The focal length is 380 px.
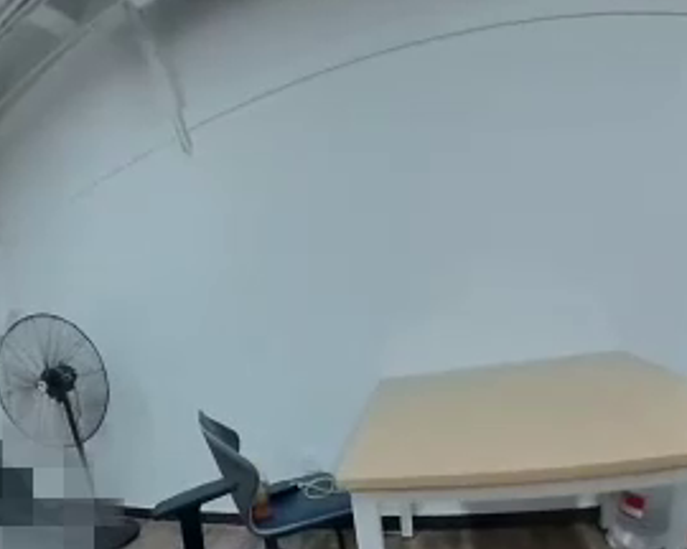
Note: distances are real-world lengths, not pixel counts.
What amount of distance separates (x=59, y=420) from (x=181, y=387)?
0.812 m

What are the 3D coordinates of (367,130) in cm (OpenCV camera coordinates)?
(11.7, -62.5, 178.3)

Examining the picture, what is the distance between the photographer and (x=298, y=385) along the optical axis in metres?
1.772

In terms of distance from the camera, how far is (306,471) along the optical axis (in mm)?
1735

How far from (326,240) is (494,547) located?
1.522 metres

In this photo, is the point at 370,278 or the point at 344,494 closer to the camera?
the point at 344,494

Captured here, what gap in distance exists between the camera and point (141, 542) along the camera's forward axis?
1.600 metres

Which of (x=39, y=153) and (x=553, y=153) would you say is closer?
(x=553, y=153)

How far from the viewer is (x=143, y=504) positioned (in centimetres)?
191.9

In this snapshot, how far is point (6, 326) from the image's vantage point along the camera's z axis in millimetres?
2141

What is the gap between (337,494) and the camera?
49.62 inches

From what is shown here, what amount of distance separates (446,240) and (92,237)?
1.909 m

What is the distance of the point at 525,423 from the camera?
0.885m

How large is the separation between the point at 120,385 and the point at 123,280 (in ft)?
2.098

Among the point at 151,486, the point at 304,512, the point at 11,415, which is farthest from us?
the point at 151,486

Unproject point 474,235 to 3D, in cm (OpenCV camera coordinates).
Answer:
(53.3, -17.2, 167.7)

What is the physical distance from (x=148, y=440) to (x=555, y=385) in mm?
2072

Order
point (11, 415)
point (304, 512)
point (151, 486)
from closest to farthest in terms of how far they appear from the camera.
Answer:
1. point (304, 512)
2. point (11, 415)
3. point (151, 486)

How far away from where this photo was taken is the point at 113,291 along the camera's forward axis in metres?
2.005

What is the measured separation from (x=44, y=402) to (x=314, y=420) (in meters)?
1.578

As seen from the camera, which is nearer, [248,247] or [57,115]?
[248,247]

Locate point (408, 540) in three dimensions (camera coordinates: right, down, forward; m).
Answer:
(0.365, 1.163, 1.514)

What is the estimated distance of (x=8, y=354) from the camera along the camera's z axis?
1617 mm
